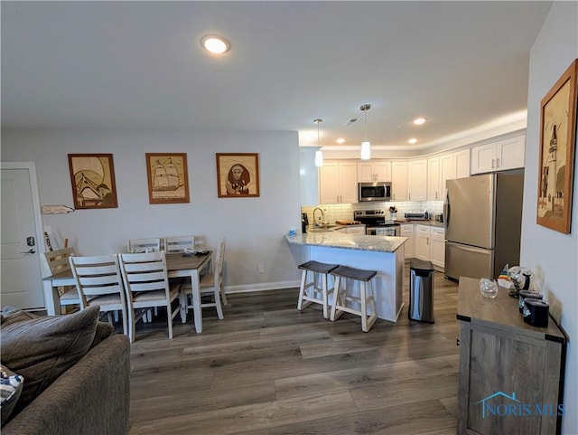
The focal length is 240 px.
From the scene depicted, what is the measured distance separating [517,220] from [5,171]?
270 inches

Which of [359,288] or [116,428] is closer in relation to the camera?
[116,428]

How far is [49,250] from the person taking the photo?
328 centimetres

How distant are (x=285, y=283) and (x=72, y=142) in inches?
143

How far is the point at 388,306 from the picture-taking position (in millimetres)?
2754

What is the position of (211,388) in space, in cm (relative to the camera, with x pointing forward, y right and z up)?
(186, -59, -131)

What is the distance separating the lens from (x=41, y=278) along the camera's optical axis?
334 centimetres

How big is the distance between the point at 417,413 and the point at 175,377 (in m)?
1.82

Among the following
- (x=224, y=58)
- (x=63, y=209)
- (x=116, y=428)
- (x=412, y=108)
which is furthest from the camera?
(x=63, y=209)

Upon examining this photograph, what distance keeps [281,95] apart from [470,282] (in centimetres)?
230

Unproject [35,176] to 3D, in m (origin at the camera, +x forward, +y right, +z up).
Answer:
(3.26, -3.41, 0.55)

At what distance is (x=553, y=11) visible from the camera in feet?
4.39

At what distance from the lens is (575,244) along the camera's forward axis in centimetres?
108

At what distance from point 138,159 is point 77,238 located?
1404 mm

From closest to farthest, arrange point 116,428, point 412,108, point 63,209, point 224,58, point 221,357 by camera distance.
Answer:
1. point 116,428
2. point 224,58
3. point 221,357
4. point 412,108
5. point 63,209

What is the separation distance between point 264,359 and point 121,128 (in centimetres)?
343

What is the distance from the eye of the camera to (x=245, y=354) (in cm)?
224

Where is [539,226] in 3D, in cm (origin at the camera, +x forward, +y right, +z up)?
(151, 156, -6)

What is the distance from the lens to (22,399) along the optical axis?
2.94ft

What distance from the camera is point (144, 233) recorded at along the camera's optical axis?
3.55 meters

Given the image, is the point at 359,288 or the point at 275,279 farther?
the point at 275,279

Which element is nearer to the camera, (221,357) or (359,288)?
(221,357)

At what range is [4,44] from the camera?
5.01 feet
